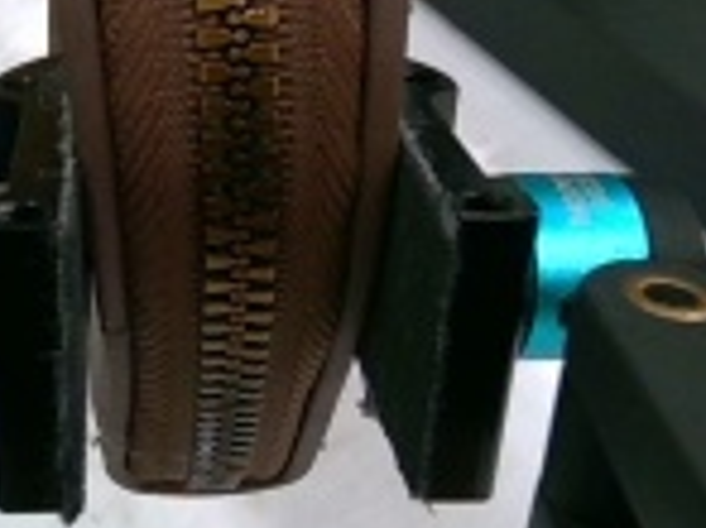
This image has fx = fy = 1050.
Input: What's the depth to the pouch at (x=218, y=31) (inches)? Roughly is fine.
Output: Approx. 3 inches
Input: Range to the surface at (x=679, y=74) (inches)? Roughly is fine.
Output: Approx. 12 inches
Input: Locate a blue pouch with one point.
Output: Not in the image
